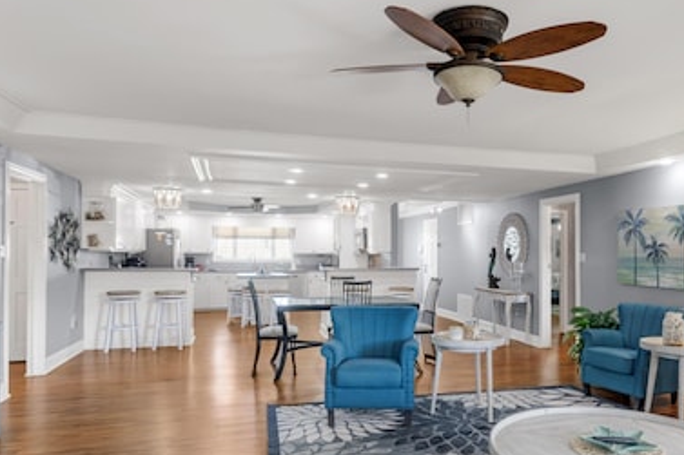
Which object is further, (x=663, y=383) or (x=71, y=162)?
(x=71, y=162)

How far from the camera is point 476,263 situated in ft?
30.5

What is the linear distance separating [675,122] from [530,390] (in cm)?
266

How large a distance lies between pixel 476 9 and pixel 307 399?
11.6ft

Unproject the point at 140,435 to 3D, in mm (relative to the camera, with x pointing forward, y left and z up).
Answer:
(4001, 1365, -1451)

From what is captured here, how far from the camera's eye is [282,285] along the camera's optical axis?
1017 cm

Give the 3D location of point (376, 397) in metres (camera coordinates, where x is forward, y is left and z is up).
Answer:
(3.87, -0.26, -1.21)

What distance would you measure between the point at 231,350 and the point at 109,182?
268 cm

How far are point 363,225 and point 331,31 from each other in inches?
363

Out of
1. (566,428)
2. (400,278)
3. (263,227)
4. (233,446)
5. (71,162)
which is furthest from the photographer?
(263,227)

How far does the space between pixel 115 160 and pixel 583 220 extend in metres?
5.21

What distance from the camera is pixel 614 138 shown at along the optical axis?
16.1ft

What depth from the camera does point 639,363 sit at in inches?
161

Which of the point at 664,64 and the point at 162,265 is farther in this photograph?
the point at 162,265

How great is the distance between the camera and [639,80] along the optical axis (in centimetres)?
329

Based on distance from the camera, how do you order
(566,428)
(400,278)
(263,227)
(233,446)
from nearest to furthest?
(566,428), (233,446), (400,278), (263,227)

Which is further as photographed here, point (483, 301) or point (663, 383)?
point (483, 301)

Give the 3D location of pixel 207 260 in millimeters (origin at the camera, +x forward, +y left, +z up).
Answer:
(12857, 2917, -751)

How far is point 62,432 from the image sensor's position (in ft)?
13.6

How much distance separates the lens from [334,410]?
4.15 m

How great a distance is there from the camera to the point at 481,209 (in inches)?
360

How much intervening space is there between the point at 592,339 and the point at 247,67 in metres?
3.57

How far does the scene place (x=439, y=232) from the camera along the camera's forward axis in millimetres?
11101
